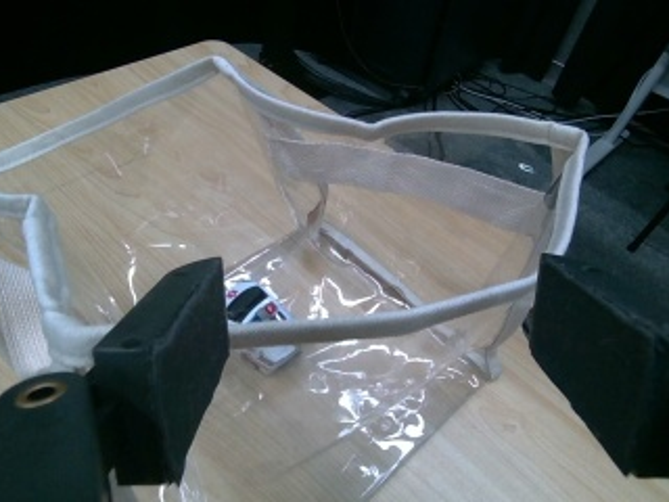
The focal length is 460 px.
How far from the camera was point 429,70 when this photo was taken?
1.538m

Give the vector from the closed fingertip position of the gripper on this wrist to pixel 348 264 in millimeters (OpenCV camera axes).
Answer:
(1, 5, 272)

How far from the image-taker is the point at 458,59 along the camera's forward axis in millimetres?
1669

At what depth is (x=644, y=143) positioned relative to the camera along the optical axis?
173.6 centimetres

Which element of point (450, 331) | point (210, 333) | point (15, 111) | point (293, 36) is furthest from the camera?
point (293, 36)

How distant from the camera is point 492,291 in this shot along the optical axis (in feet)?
0.448

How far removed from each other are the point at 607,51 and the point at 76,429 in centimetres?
206.4

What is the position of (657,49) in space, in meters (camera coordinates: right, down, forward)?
(1.132, -0.707, 1.559)

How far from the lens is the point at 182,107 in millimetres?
498

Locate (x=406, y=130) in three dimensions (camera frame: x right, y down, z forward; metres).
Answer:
(0.033, -0.054, 0.205)

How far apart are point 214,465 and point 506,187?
0.764 ft

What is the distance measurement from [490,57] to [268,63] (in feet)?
3.204

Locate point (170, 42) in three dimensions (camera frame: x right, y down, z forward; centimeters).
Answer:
(-57.6, -73.1, 159.8)

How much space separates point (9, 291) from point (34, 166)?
0.811 feet

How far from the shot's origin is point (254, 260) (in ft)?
1.229

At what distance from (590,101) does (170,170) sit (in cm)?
190.3

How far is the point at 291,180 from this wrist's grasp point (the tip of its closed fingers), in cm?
16.6

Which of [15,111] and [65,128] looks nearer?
[65,128]

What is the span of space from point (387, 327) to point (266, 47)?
1.614 metres

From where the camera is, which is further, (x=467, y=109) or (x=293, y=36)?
(x=467, y=109)

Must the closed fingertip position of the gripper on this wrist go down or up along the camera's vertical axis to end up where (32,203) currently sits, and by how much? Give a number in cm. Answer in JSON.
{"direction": "up", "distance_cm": 2.3}

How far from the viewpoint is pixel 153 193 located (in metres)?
0.412

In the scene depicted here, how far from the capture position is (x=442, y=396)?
1.051 feet

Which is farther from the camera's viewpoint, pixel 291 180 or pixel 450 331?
pixel 450 331

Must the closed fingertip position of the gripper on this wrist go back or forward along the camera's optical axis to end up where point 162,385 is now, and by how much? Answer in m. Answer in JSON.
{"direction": "back", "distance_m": 0.046}

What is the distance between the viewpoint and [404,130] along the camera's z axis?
0.673 feet

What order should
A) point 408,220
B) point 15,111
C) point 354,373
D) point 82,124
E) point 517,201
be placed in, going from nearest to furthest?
point 517,201 → point 82,124 → point 354,373 → point 408,220 → point 15,111
